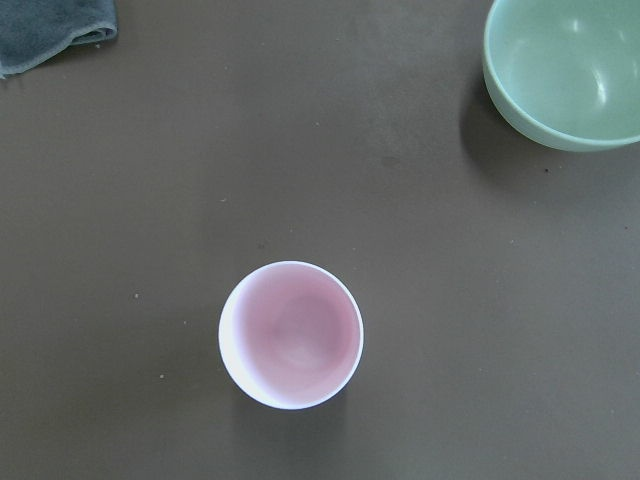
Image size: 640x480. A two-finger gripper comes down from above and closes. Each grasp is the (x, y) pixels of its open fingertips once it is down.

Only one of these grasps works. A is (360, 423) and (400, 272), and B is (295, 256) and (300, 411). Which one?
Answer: B

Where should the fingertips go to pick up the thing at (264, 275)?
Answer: [[286, 257], [309, 411]]

